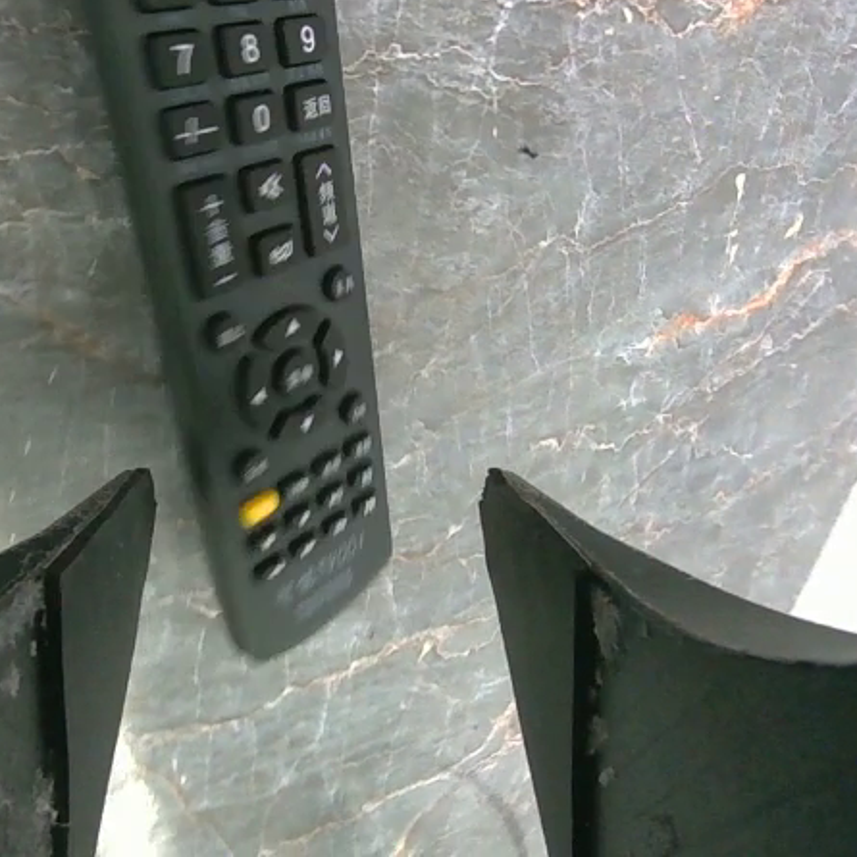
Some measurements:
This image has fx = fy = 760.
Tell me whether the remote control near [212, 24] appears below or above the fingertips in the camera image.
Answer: In the camera image, the remote control near [212, 24] is above the fingertips.
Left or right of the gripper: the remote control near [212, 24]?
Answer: Left, judging by the image.
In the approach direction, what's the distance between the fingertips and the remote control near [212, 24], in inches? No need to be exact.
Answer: 2 in along the approach axis.
